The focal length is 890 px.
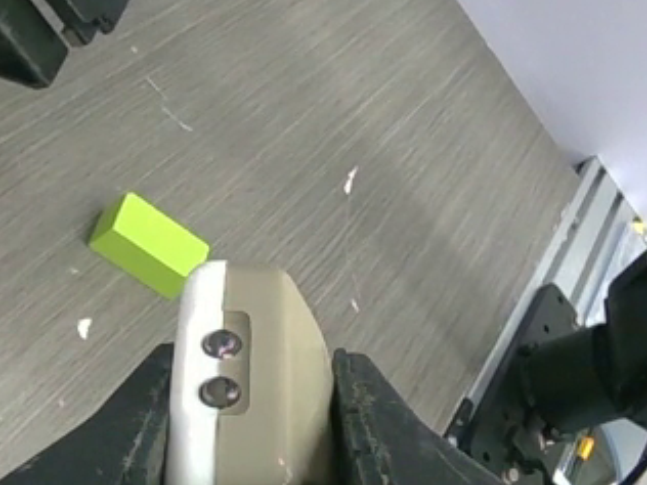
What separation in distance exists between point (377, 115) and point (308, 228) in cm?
13.7

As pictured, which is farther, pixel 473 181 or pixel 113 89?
pixel 473 181

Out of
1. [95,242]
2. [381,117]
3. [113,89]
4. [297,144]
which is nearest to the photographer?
[95,242]

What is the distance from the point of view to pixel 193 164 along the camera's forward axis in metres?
0.48

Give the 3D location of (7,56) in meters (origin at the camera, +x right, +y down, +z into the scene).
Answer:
(-0.130, -0.076, 0.356)

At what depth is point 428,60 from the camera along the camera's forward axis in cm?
71.0

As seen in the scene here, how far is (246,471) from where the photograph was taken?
3.91 inches

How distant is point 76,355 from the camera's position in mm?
388

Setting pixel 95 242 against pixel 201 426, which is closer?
pixel 201 426

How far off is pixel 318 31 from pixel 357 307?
206mm

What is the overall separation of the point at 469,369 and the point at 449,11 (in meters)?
0.34

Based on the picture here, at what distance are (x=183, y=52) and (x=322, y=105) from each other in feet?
0.36

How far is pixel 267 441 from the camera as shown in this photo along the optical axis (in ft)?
0.34

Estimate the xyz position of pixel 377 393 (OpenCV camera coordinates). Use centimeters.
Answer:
(0.7, 2.0, 12.0)

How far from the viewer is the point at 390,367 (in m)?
0.53

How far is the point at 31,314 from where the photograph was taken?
379 millimetres

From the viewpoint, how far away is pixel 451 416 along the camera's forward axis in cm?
55.3

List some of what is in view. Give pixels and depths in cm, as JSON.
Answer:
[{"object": "green block", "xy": [148, 240], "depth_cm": 41.0}, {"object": "beige remote", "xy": [265, 303], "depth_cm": 11.7}]
